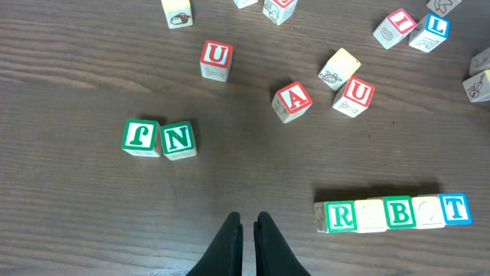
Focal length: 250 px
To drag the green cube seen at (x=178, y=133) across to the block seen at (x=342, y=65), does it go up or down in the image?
Up
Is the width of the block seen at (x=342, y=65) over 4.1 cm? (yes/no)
No
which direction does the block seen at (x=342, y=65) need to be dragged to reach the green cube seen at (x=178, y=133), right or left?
Left
